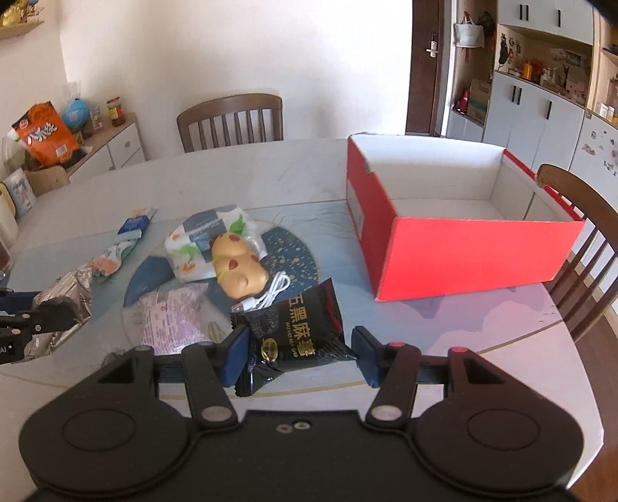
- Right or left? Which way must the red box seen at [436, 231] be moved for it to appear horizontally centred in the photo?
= left
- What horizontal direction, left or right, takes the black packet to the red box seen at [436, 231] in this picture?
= right
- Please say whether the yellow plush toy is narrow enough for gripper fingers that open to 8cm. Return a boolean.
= true
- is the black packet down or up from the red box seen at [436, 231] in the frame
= down
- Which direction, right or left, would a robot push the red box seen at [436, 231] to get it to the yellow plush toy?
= left
